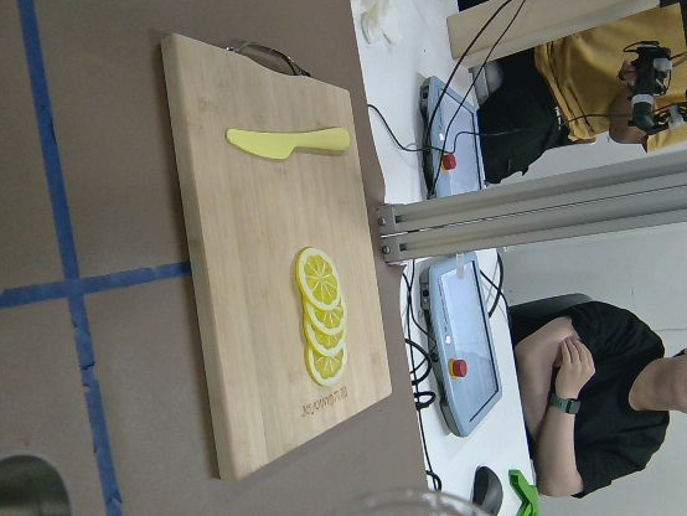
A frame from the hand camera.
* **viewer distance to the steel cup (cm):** 13.6
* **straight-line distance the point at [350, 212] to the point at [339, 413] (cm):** 19.9
